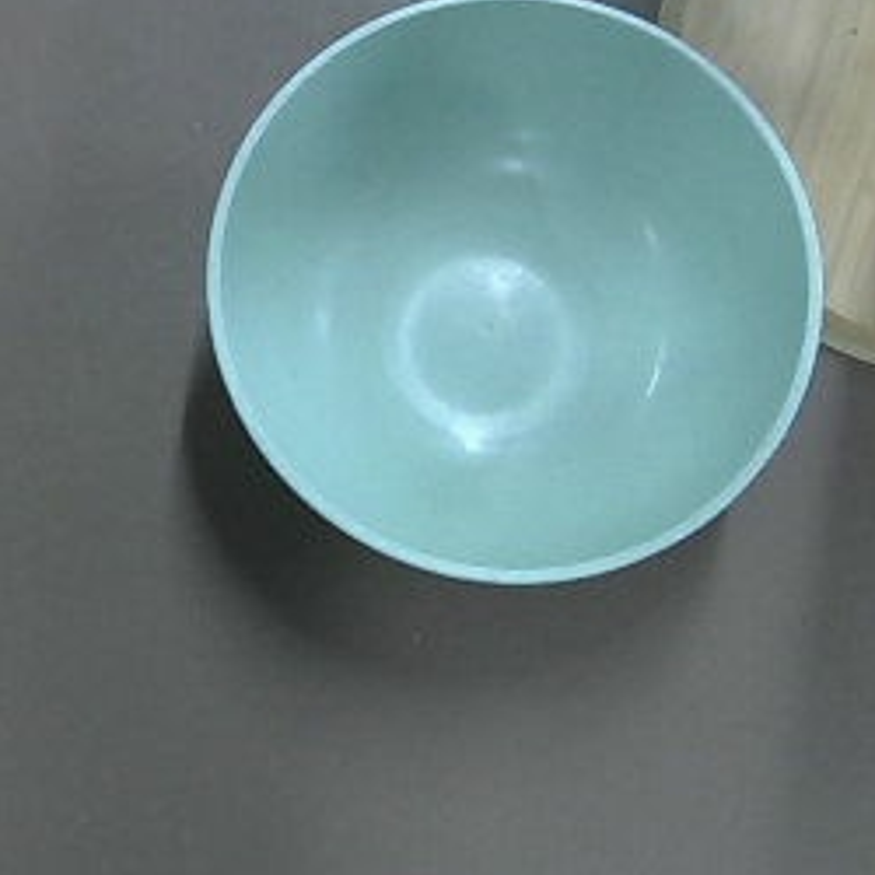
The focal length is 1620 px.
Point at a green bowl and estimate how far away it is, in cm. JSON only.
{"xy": [516, 253], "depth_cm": 40.6}
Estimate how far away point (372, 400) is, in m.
0.40
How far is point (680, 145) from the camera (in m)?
0.38
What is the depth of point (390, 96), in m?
0.38
